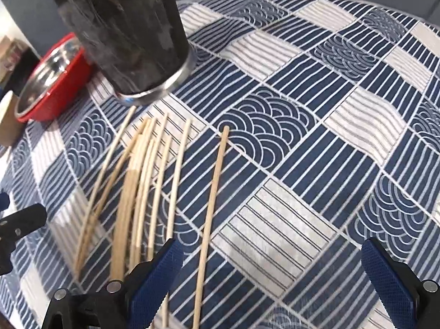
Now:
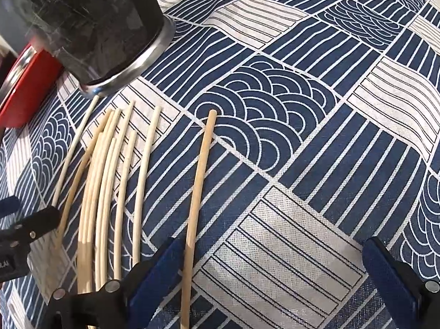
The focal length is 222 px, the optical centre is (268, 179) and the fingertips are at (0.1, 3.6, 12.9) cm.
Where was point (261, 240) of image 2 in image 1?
[261, 213]
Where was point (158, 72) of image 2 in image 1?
[187, 92]
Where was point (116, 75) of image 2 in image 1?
[151, 90]
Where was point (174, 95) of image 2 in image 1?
[201, 113]
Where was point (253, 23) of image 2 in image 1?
[258, 57]
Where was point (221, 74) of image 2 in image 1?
[235, 99]
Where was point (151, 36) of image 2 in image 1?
[180, 62]
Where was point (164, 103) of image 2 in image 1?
[193, 117]
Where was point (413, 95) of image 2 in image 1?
[375, 117]
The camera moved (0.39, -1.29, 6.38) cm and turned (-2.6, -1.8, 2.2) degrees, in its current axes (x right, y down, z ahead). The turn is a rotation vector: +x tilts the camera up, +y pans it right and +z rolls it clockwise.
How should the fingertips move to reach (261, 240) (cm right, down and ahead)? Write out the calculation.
Match in image 1: (261, 213)
Lens distortion: small
Without the rotation = (261, 213) rotated by (2.6, 1.8, -2.2) degrees = (269, 203)
Parallax in y = 203 - 240 = -37 px
Pixels from centre = 203 - 179 = 24 px
Depth = (focal length · move down - pixels from centre · move ahead) / parallax = (222 · (-1.29) - 24 · 6.38) / (-37) = (-286.38 - 153.12) / (-37) = -439.5 / (-37) = 11.9 cm
Right of the camera = (x - centre x) · depth / focal length = (261 - 268) · 11.9 / 222 = -0.4 cm
Down from the camera = (y - centre y) · depth / focal length = (240 - 179) · 11.9 / 222 = 3.3 cm
Offset = (right, down, depth) - fingertips = (-0.4, 3.3, 11.9) - (0.1, 3.6, 12.9) = (-0.5, -0.3, -1.0) cm
Would the fingertips close on that exact spot? yes
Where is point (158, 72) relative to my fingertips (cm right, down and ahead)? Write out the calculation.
Match in image 1: (187, 92)
Lens distortion: too large to triangulate
Depth ≈ 14.8 cm
Right of the camera ≈ -8.9 cm
Down from the camera ≈ -8.7 cm
Offset = (right, down, depth) - fingertips = (-8.9, -8.7, 14.8) - (0.1, 3.6, 12.9) = (-9.0, -12.3, 1.9) cm
Would the fingertips close on that exact spot? no
